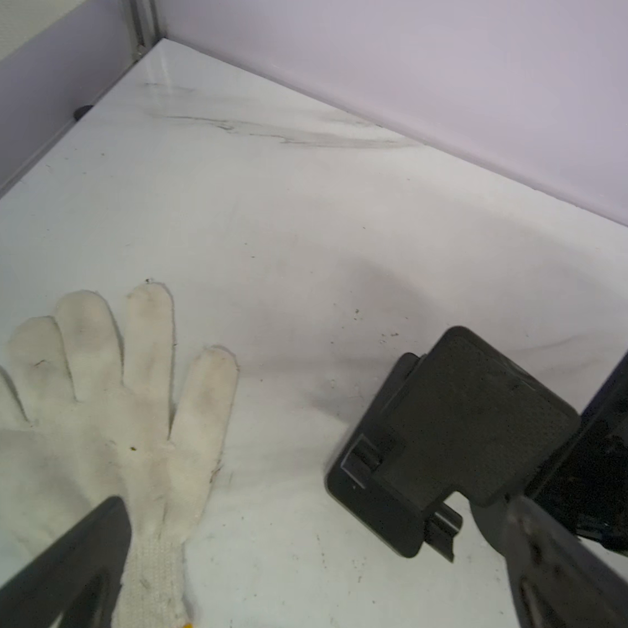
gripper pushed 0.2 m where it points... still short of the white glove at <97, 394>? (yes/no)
No
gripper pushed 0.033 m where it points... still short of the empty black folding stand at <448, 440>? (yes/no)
Yes
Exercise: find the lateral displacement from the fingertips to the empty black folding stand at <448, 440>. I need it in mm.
62 mm right or so.
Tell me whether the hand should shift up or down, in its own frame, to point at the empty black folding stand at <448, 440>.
Move the gripper down.
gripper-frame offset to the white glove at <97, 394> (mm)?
Move the gripper 144 mm left, 66 mm down and 127 mm forward.
